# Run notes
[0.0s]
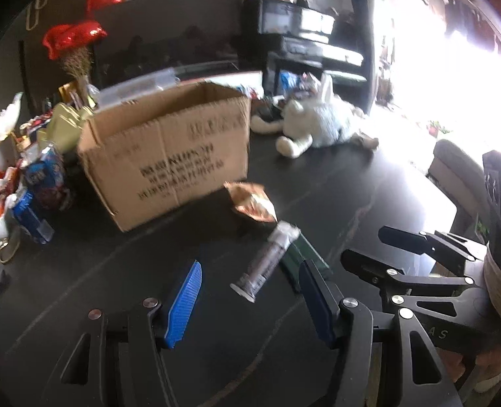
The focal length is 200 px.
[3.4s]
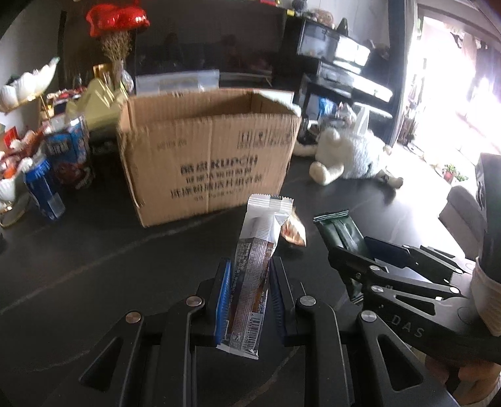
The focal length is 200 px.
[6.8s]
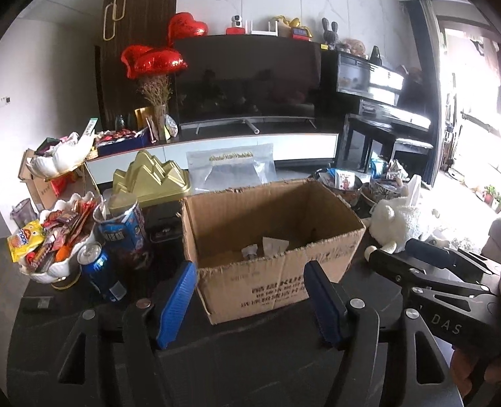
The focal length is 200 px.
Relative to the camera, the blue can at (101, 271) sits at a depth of 24.6cm.
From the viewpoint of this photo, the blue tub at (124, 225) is 29.6cm away.
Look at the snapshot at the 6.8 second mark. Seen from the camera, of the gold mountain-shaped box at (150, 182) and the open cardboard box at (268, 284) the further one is the gold mountain-shaped box.
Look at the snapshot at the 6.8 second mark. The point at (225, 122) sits 152.4cm from the camera.
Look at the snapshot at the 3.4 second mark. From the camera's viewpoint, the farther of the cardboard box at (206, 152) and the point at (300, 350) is the cardboard box at (206, 152).
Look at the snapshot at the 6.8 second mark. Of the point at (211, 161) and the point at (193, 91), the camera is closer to the point at (211, 161).
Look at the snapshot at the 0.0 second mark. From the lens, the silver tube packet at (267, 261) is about 22.5cm away.
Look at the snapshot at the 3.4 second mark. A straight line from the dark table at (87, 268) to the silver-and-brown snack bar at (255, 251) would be 24.2cm long.
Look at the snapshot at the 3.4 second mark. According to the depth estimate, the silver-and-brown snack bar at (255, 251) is 11.8cm from the camera.
